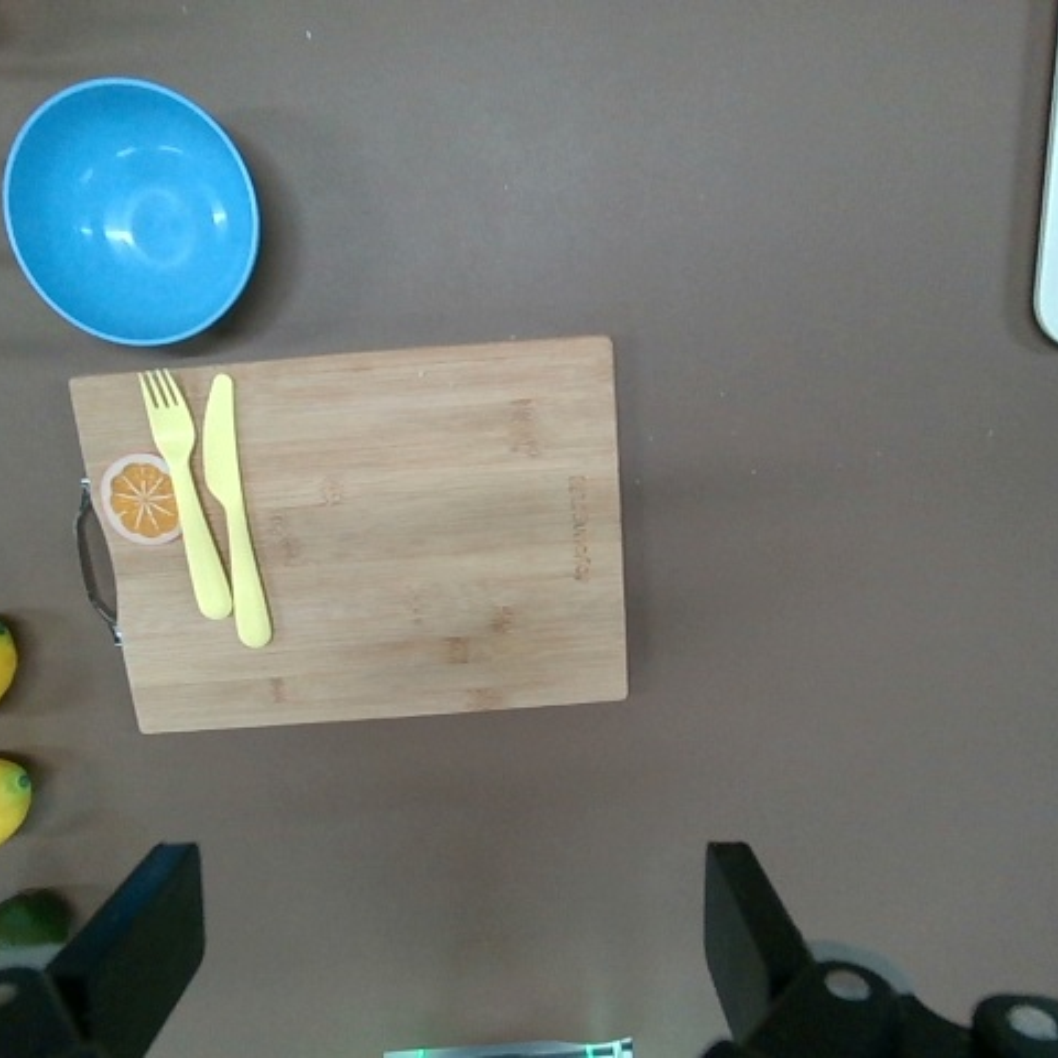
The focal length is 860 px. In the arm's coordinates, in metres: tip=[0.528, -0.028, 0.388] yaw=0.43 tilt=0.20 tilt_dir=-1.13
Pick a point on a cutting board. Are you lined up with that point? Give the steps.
Cutting board: at (430, 486)
Going straight down, the gripper lands at: (490, 466)
Offset right in the image ≈ -0.037 m
Offset up in the image ≈ -0.012 m
Image right, in the arm's axes = (cos(yaw), sin(yaw)) = (cos(0.43), sin(0.43)) = (0.909, 0.417)
Image up, in the arm's axes = (-sin(yaw), cos(yaw)) = (-0.417, 0.909)
Move = offset right * image right + offset up * image up = -0.037 * (0.909, 0.417) + (-0.012) * (-0.417, 0.909) = (-0.029, -0.026) m
New position = tip + move = (0.528, -0.028) + (-0.029, -0.026) = (0.499, -0.054) m
Distance to move = sqrt((-0.029)^2 + (-0.026)^2) = 0.039 m
Lined up (within 0.02 m)? 0.039 >= 0.02, so no
